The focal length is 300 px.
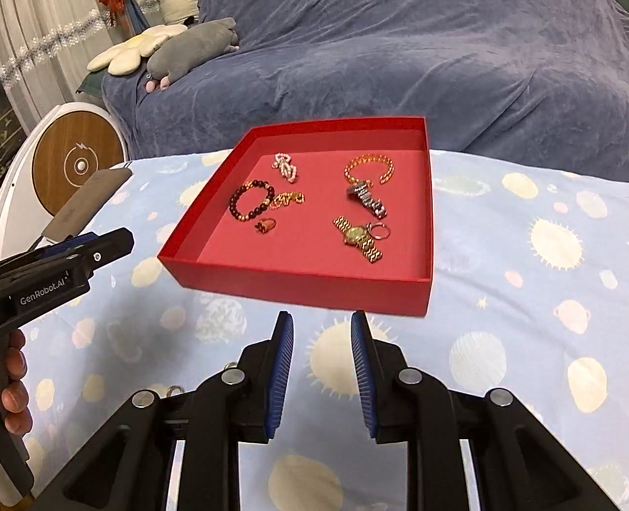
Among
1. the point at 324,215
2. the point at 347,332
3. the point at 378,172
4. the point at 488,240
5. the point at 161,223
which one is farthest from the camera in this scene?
the point at 161,223

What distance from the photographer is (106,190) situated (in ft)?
1.556

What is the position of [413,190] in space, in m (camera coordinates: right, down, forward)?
(0.108, -0.070, 0.313)

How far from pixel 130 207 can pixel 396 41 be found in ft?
2.828

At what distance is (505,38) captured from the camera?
63.8 centimetres

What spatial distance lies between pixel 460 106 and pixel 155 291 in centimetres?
74.5

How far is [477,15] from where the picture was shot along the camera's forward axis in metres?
0.680

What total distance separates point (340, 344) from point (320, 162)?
0.248 metres

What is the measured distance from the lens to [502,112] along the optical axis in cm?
58.3

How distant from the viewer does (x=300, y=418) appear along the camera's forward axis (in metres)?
0.192

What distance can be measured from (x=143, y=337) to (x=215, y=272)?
0.112 m

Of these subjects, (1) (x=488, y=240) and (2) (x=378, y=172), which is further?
(2) (x=378, y=172)

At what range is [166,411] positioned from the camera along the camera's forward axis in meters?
0.068

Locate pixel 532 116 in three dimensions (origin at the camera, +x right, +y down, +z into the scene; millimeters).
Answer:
(547, -341, 554)

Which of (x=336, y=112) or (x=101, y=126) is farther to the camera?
(x=101, y=126)

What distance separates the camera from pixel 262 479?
0.165m

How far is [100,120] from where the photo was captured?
35.86 inches

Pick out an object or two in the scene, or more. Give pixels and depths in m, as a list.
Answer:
- red tray (296, 285): 0.228 m
